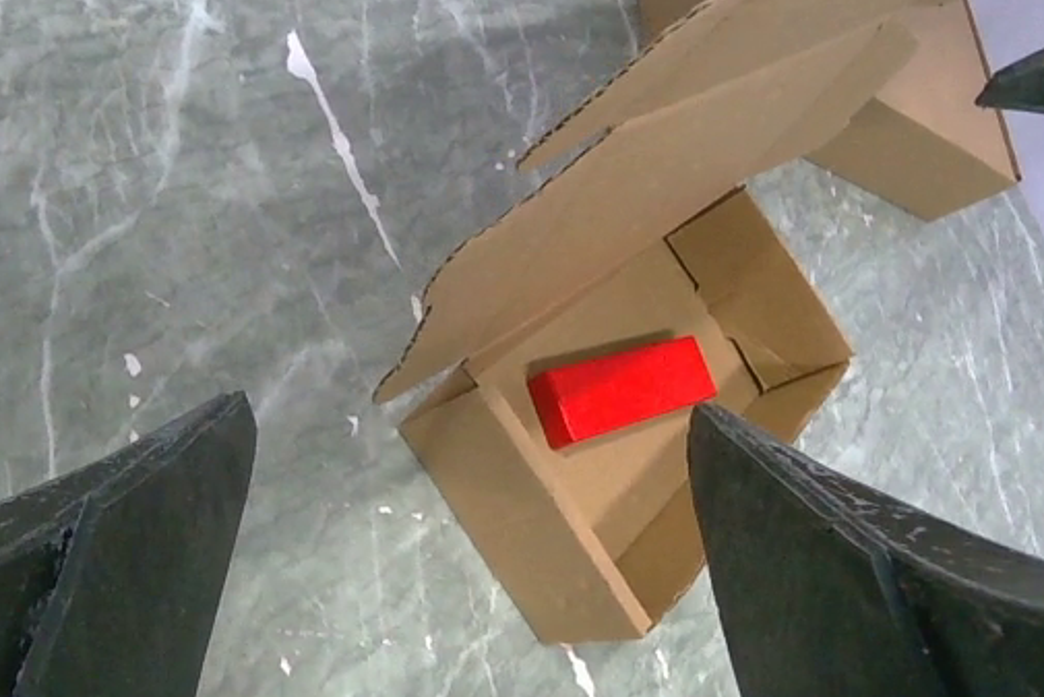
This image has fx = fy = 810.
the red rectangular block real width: 2.7cm.
